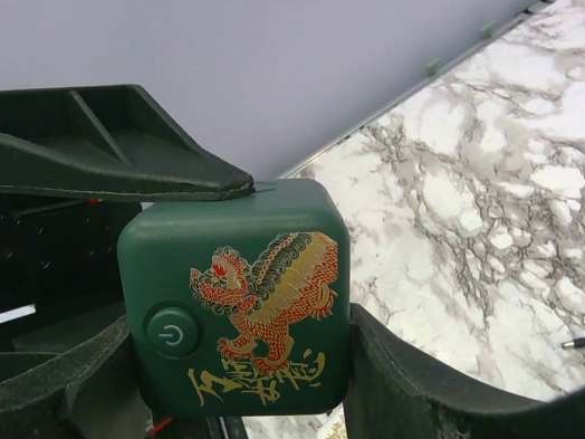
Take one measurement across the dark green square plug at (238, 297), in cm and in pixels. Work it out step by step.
True size: about 5.4 cm
Opposite edges: (125, 301), (348, 295)
Size in pixels = sqrt((348 - 125)^2 + (301 - 295)^2) = 223 px
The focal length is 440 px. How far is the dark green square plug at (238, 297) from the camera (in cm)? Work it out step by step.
Distance from the camera = focal length * true size / size in pixels = 440 * 5.4 / 223 = 10.7 cm
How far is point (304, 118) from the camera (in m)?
0.711
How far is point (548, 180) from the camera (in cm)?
49.9
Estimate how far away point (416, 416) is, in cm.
3.9
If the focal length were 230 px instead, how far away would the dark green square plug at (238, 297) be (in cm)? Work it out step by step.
Distance from the camera = focal length * true size / size in pixels = 230 * 5.4 / 223 = 5.6 cm
